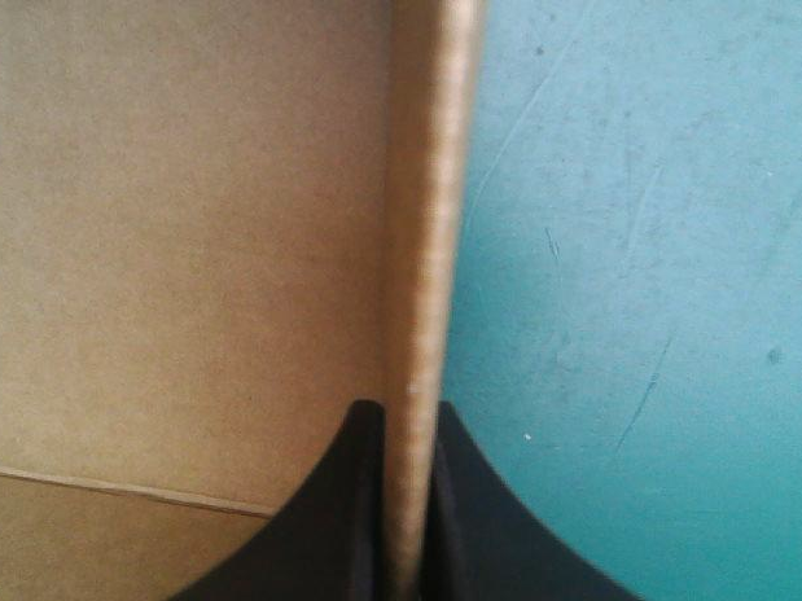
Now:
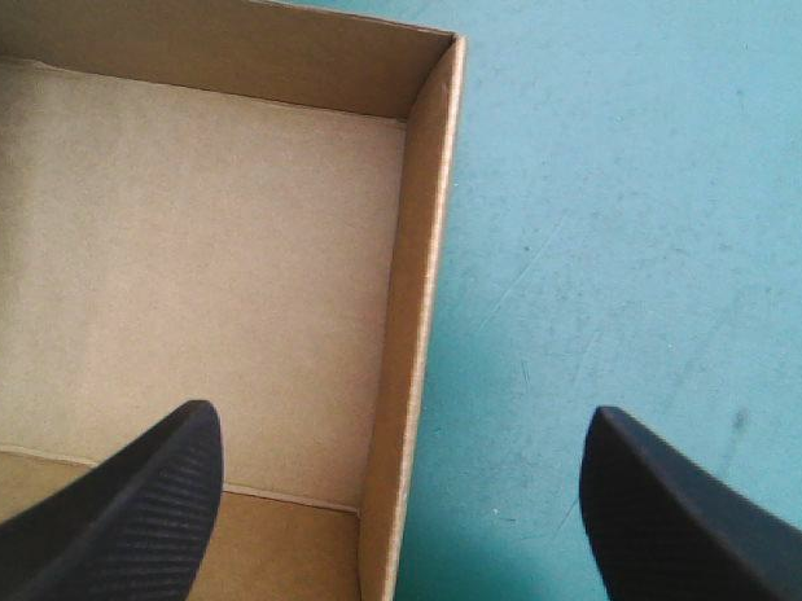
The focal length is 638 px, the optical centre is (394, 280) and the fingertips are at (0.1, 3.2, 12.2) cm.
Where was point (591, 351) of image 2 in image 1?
[649, 199]
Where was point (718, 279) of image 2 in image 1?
out of view
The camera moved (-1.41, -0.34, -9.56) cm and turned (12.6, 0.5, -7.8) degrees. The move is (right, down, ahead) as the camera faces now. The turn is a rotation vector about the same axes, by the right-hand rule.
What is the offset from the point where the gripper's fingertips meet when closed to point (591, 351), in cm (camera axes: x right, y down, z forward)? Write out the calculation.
Match in image 1: (649, 199)
Lens distortion: small
Corrected for the turn = (649, 199) rotated by (-12.6, -0.5, 7.8) degrees = (642, 375)
Parallax in x = 642 - 591 = 51 px
Pixels from centre = 642 - 394 = 248 px
Depth = (focal length * move right - pixels from centre * move ahead) / parallax = (638 * (-1.41) - 248 * (-9.56)) / 51 = (-899.58 - (-2370.88)) / 51 = 1471.3 / 51 = 28.8 cm
Right of the camera = (x - centre x) * depth / focal length = (591 - 394) * 28.8 / 638 = 8.9 cm
Down from the camera = (y - centre y) * depth / focal length = (351 - 280) * 28.8 / 638 = 3.2 cm
Offset = (right, down, depth) - fingertips = (8.9, 3.2, 28.8) - (0.1, 3.2, 12.2) = (8.8, 0.0, 16.6) cm
Is that point where the fingertips would close? no
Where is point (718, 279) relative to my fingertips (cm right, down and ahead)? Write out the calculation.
Match in image 1: out of view, so can't triangulate
Depth ~ 28.6 cm
Right of the camera ~ 14.3 cm
Down from the camera ~ -0.1 cm
Offset = (right, down, depth) - fingertips = (14.3, -0.1, 28.6) - (0.1, 3.2, 12.2) = (14.2, -3.3, 16.4) cm
Is that point where the fingertips would close? no
